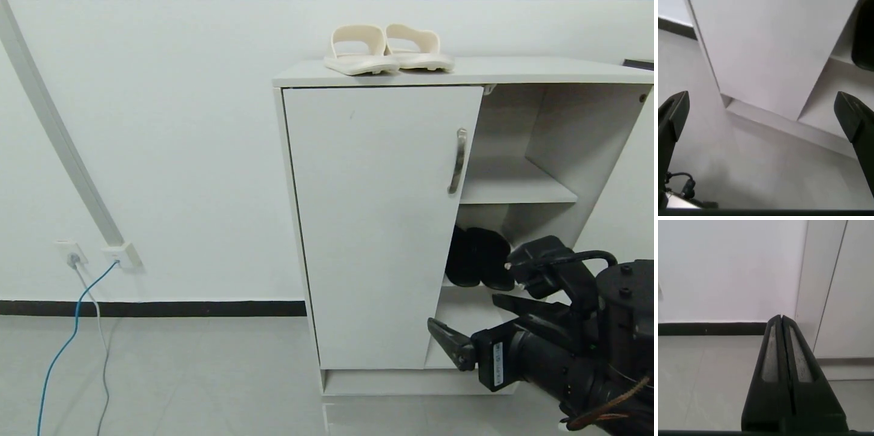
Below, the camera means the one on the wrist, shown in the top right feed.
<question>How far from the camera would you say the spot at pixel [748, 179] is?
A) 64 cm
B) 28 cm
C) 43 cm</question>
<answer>A</answer>
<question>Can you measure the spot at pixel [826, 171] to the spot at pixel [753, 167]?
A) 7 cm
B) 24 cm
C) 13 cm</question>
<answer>B</answer>
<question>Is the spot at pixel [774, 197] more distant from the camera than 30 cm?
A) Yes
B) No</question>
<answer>A</answer>
